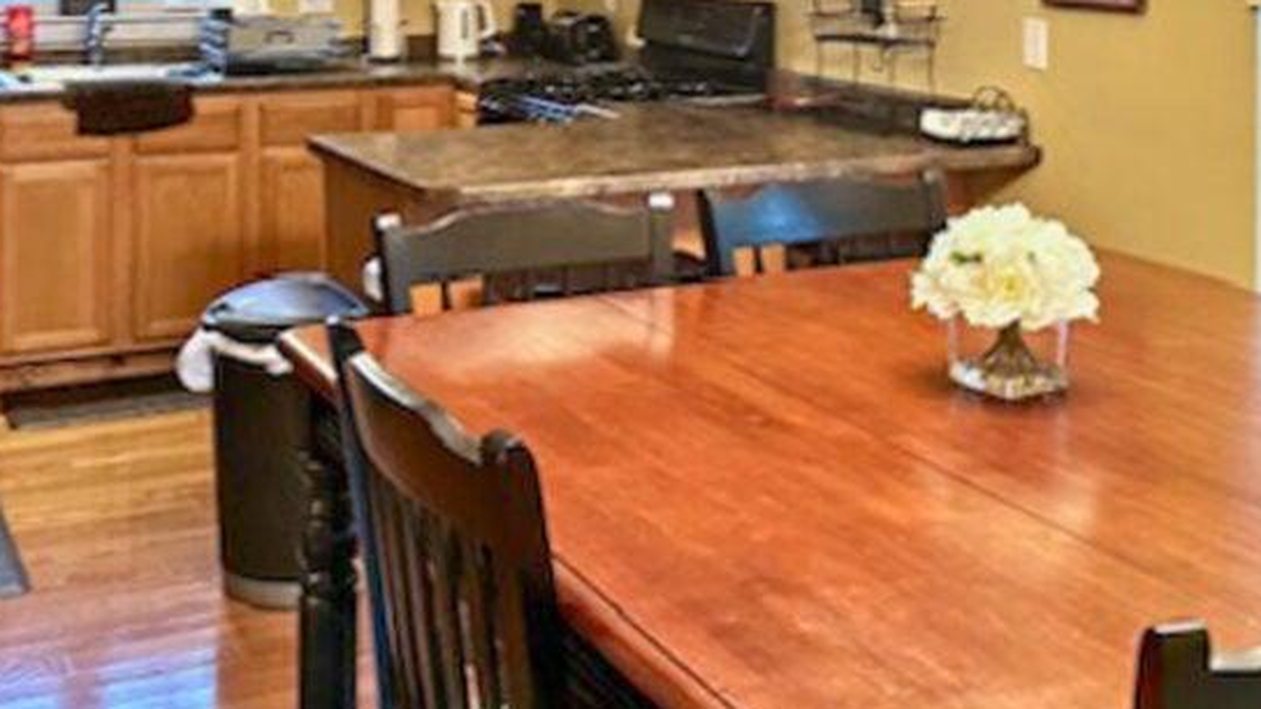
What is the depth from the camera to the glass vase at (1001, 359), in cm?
214.3
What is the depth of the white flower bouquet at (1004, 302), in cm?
209.4
